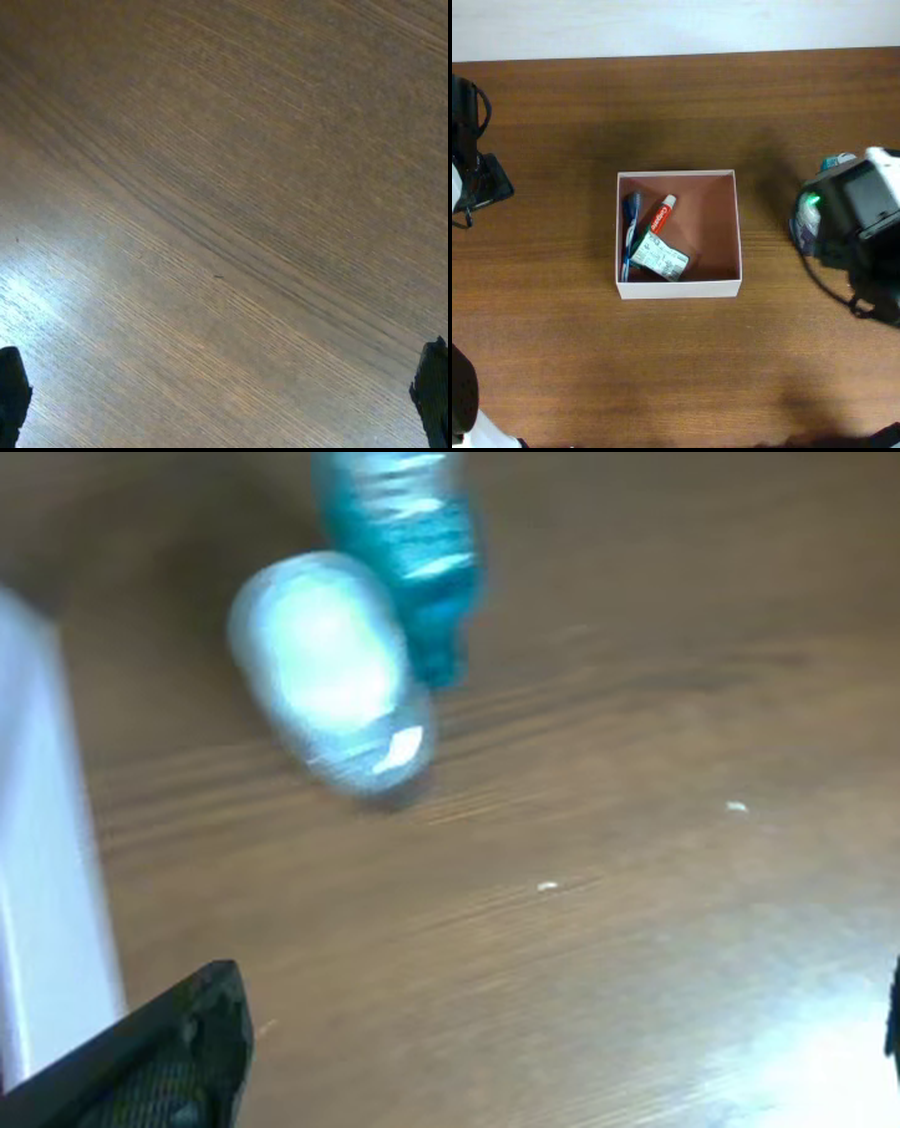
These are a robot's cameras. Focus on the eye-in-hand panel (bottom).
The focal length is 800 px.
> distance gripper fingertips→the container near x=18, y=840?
25.5 cm, roughly.
